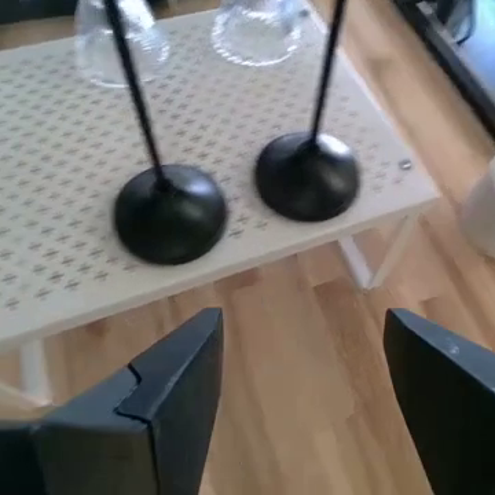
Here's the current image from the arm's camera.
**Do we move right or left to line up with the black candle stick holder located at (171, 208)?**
left

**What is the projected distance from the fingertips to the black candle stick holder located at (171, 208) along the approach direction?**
14.7 cm

